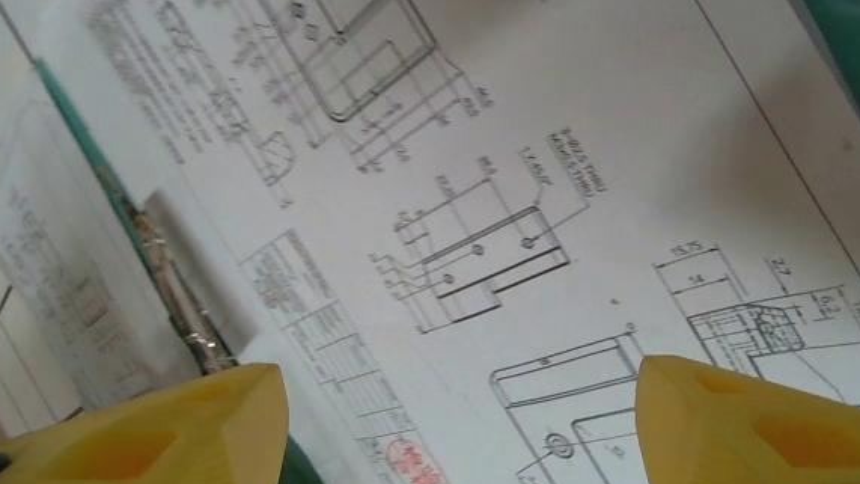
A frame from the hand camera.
If fog creeps into the image from the top edge, which of the drawings at pixel (417, 104) or the metal clip at pixel (190, 309) is swallowed first?
A) the metal clip
B) the drawings
Answer: B)
A robot ignoring depth compares the image sizes of the drawings at pixel (417, 104) and the metal clip at pixel (190, 309). Would it underestimate or overestimate the true size of the drawings at pixel (417, 104) relative to the metal clip at pixel (190, 309)?
A) underestimate
B) overestimate
Answer: B)
If the wrist camera were remounted upside down, on which side of the gripper would the metal clip at pixel (190, 309) show up in its photos, left or right?
A) left
B) right
Answer: B)
Looking through the back of a transparency of this image, is the drawings at pixel (417, 104) on the left or right of the metal clip at pixel (190, 309)?
A) left
B) right
Answer: A)
